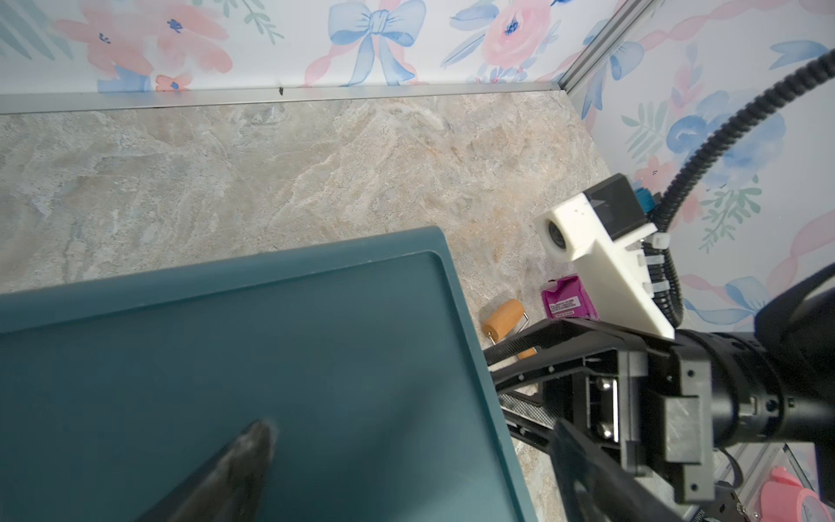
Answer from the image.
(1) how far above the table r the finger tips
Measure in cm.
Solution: I'd estimate 23.1 centimetres.
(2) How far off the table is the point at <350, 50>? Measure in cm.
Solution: Its height is 3.6 centimetres.
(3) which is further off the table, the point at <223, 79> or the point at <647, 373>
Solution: The point at <647, 373> is higher.
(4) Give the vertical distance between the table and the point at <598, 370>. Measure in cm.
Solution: Its height is 22.0 centimetres.
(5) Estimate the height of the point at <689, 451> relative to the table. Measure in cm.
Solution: It's 23.6 centimetres up.
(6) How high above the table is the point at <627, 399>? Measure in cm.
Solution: Its height is 22.4 centimetres.
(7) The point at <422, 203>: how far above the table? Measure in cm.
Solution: It's 0.0 centimetres up.
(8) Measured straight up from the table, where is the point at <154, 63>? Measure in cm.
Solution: Its height is 1.7 centimetres.
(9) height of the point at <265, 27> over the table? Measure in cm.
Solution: Its height is 5.9 centimetres.
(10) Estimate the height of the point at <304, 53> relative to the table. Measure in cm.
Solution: It's 3.1 centimetres up.
